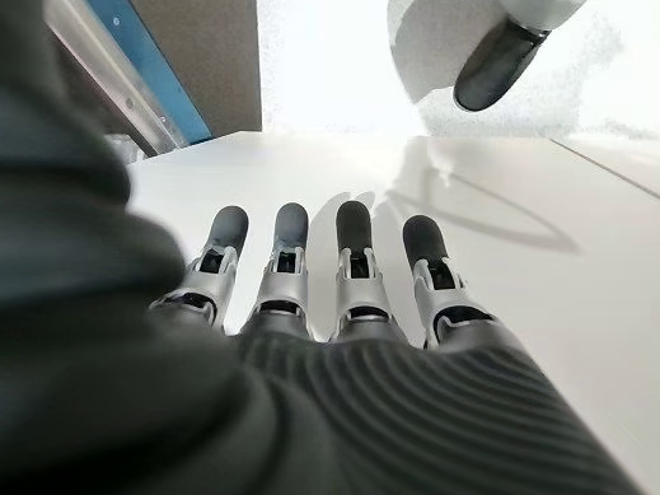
Input: What's the camera's distance to point (405,99), in m? Format: JSON
Output: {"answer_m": 0.579}
Input: For point (570,96) and point (131,64), how much farther from the camera is the first, in m? Format: JSON
Output: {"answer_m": 0.229}
Input: What depth would a depth sensor at the camera report for point (421,84), in m? Format: JSON
Output: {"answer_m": 0.569}
Input: Find the distance between point (398,112) and point (590,52). Report lengths in m. Format: JSON
Output: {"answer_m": 0.254}
Input: How far does point (305,87) lie from the point of view of this shot, in m? Format: JSON
Output: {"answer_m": 0.593}
Input: depth from camera for point (590,52)
Report lengths in m. Format: JSON
Output: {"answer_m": 0.549}
Input: Find the depth of point (398,112). Report lengths in m. Format: JSON
Output: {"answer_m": 0.586}
Input: Measure the straight-line distance from point (131,64) to point (570,96). Report lengths in m. Format: JSON
Output: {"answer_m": 0.564}
